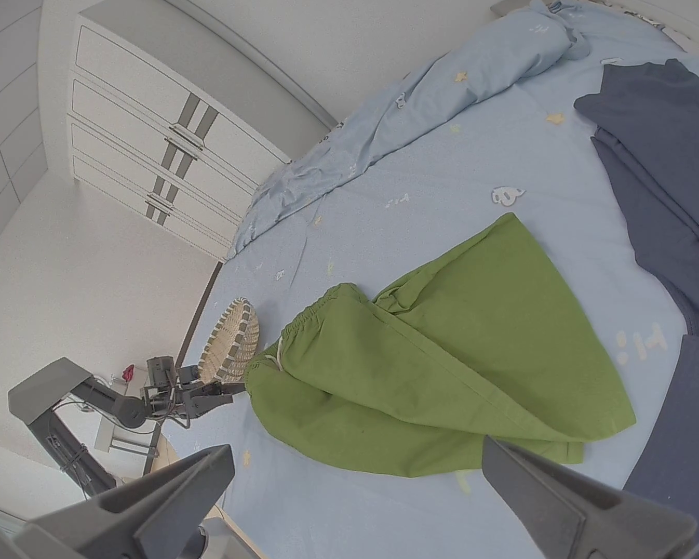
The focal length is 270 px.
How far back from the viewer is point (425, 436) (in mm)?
251

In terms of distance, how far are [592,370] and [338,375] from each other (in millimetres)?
278

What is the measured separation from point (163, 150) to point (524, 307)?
2.01m

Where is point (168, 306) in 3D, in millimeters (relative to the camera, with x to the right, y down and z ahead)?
(-2265, 288, 2974)

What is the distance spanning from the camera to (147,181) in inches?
66.24

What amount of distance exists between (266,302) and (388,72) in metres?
1.46

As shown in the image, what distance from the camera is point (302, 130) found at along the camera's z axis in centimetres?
153.6

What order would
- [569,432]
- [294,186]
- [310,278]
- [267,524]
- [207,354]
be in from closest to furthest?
1. [569,432]
2. [267,524]
3. [310,278]
4. [207,354]
5. [294,186]

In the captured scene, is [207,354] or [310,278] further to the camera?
[207,354]

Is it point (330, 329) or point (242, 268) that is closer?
point (330, 329)

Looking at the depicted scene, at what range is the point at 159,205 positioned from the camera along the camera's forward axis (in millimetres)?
1920

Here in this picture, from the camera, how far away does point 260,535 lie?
1.031 feet

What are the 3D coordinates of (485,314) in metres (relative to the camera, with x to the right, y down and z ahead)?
(0.150, 0.036, 0.275)

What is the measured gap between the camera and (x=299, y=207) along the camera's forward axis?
935mm

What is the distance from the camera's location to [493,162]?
40.1 cm

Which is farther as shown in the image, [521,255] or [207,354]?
[207,354]

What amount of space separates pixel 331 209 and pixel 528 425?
26.62 inches

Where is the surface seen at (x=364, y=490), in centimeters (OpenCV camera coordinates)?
(1.8, 25.1, 26.4)

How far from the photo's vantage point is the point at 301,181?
0.93m

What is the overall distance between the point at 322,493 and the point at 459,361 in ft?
0.86

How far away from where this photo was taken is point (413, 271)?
14.79 inches

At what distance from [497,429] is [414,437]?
0.10 meters

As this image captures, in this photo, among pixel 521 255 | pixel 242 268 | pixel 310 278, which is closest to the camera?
pixel 521 255
